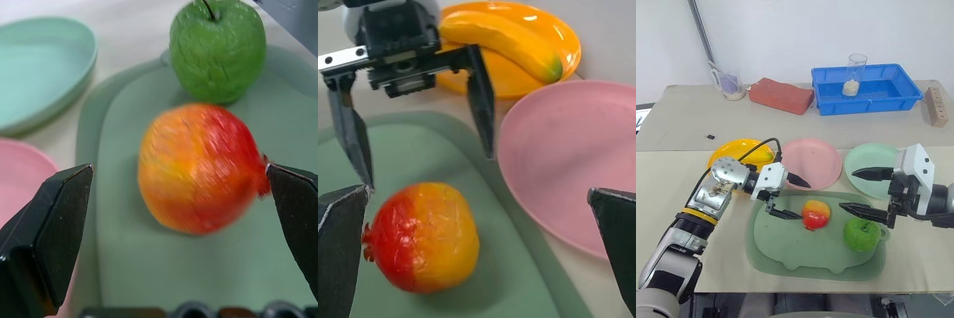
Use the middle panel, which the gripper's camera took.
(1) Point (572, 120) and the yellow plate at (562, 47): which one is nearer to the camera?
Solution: point (572, 120)
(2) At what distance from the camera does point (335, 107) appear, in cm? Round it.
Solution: 21
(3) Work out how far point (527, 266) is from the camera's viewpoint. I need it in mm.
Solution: 242
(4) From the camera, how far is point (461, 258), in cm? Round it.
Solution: 19
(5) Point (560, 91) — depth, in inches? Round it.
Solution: 13
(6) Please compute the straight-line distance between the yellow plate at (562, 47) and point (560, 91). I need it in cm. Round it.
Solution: 9
